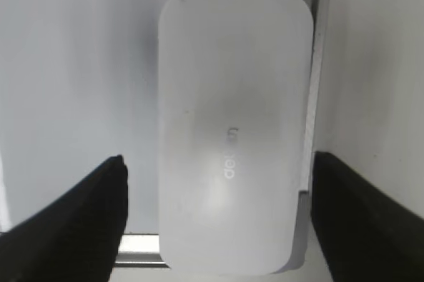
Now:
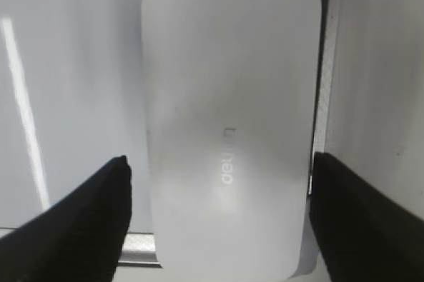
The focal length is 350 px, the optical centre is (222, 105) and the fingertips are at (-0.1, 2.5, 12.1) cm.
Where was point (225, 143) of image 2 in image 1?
[228, 141]
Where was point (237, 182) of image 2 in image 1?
[237, 178]
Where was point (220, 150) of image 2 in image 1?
[223, 148]
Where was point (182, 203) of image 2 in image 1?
[187, 199]
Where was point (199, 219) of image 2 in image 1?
[202, 215]
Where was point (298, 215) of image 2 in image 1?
[290, 210]
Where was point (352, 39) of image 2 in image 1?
[335, 53]
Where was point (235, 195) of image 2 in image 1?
[235, 191]
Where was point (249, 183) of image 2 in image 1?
[249, 179]
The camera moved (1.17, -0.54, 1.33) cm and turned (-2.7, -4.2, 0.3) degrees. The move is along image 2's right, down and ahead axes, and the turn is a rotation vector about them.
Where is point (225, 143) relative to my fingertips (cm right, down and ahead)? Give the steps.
Match in image 1: (228, 141)
Lens distortion: small
Corrected for the turn = (228, 141) rotated by (2.7, 4.2, -0.3) degrees = (254, 124)
Shift in x = 254 - 225 = 29 px
Pixels from centre = 254 - 222 = 32 px
Depth = (focal length * move right - pixels from centre * move ahead) / shift = (350 * 1.17 - 32 * 1.33) / 29 = (409.5 - 42.56) / 29 = 366.94 / 29 = 12.7 cm
Right of the camera = (x - centre x) * depth / focal length = (225 - 222) * 12.7 / 350 = 0.1 cm
Down from the camera = (y - centre y) * depth / focal length = (143 - 105) * 12.7 / 350 = 1.4 cm
Offset = (right, down, depth) - fingertips = (0.1, 1.4, 12.7) - (-0.1, 2.5, 12.1) = (0.2, -1.1, 0.6) cm
Would closing now pinch that exact spot? maybe
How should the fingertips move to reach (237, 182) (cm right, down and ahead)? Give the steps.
Match in image 1: (237, 178)
Lens distortion: small
Corrected for the turn = (237, 178) rotated by (2.7, 4.2, -0.3) degrees = (263, 161)
Shift in x = 263 - 237 = 26 px
Pixels from centre = 263 - 222 = 41 px
Depth = (focal length * move right - pixels from centre * move ahead) / shift = (350 * 1.17 - 41 * 1.33) / 26 = (409.5 - 54.53) / 26 = 354.97 / 26 = 13.7 cm
Right of the camera = (x - centre x) * depth / focal length = (237 - 222) * 13.7 / 350 = 0.6 cm
Down from the camera = (y - centre y) * depth / focal length = (182 - 105) * 13.7 / 350 = 3.0 cm
Offset = (right, down, depth) - fingertips = (0.6, 3.0, 13.7) - (-0.1, 2.5, 12.1) = (0.7, 0.5, 1.6) cm
Would closing now pinch that exact spot? maybe
